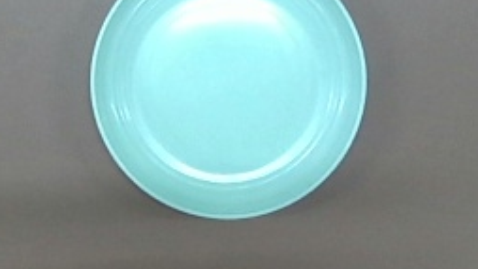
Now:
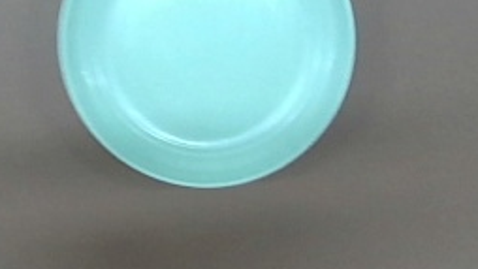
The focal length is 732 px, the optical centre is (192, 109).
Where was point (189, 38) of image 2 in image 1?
[210, 77]
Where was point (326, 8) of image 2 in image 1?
[340, 53]
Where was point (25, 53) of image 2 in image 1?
[55, 87]
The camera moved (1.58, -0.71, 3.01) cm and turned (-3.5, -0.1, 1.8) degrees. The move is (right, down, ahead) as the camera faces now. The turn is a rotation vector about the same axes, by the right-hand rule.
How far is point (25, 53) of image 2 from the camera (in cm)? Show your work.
Match in image 1: (55, 87)
Lens distortion: small
Corrected for the turn = (55, 87) rotated by (3.5, 0.1, -1.8) degrees = (55, 46)
Disparity in x = 55 - 25 = 30 px
Pixels from centre = 55 - 192 = -137 px
Depth = (focal length * move right - pixels from centre * move ahead) / disparity = (732 * 1.58 - (-137) * 3.01) / 30 = (1156.56 - (-412.37)) / 30 = 1568.93 / 30 = 52.3 cm
